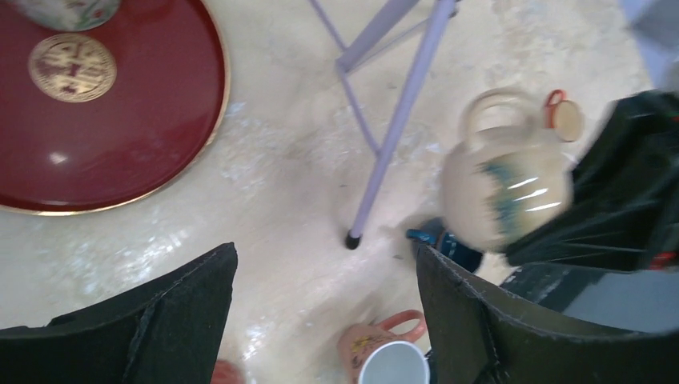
Which half of the picture would contain the part of the red plate near (95, 151), left or right, after a flip that keeps the top and bottom edges where they are? Answer in JSON.
Answer: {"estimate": "right"}
A gripper heading camera-left to come level with the painted mug near (86, 18) halts here. Which error is this, stopped short or overshot? Answer in JSON.
Answer: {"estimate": "stopped short"}
